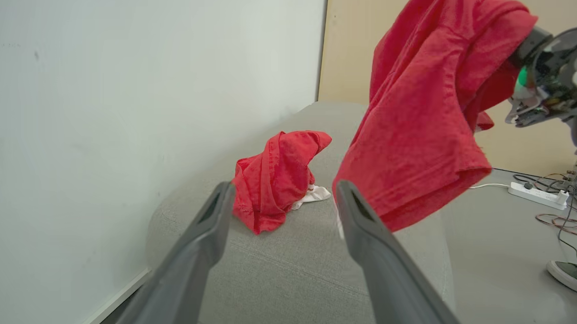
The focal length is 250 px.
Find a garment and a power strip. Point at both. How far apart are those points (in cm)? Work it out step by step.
Garment: at (272, 179), depth ~ 41.1 cm
Power strip: at (536, 195), depth ~ 112.7 cm
Difference across the image ~ 123.7 cm
Depth difference = 112.7 - 41.1 = 71.6 cm
Distance = sqrt(difference across the image**2 + depth difference**2) = sqrt(123.7**2 + 71.6**2) = 142.9 cm
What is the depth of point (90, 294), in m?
0.532
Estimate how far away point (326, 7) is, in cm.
141.6
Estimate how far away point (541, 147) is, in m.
1.277
